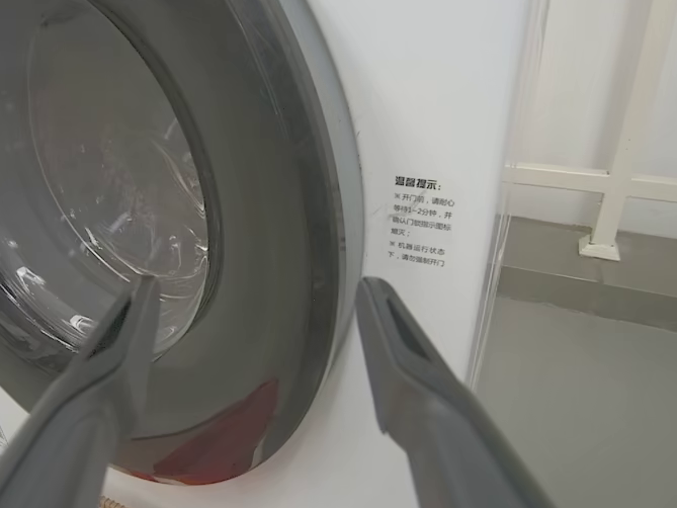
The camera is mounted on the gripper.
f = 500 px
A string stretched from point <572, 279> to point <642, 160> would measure 24.7 cm.
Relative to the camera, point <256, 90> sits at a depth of 19.7 cm.
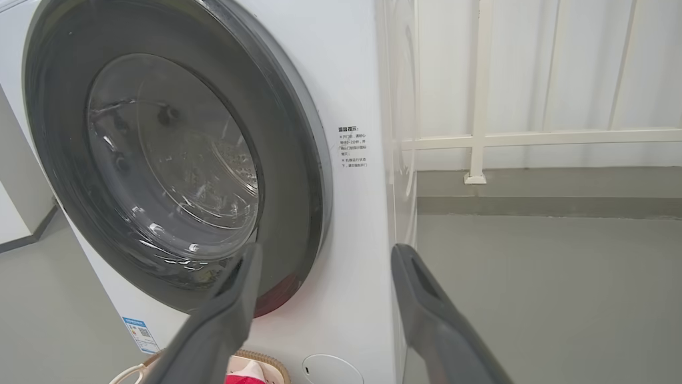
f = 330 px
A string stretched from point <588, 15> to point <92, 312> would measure 157.0 cm.
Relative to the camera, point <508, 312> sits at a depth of 69.3 cm.
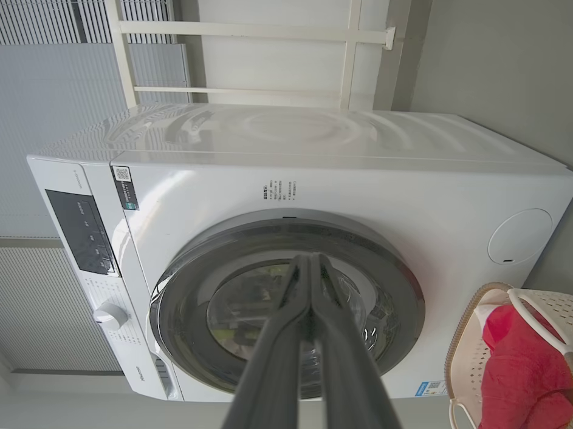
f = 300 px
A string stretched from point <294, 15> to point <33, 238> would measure 143.3 cm.
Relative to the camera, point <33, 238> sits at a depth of 134.0 cm.
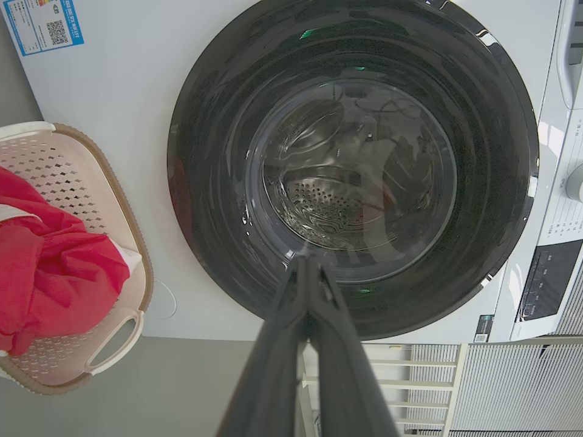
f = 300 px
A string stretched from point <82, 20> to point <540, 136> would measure 56.8 cm.
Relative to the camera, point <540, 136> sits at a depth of 31.8 cm.
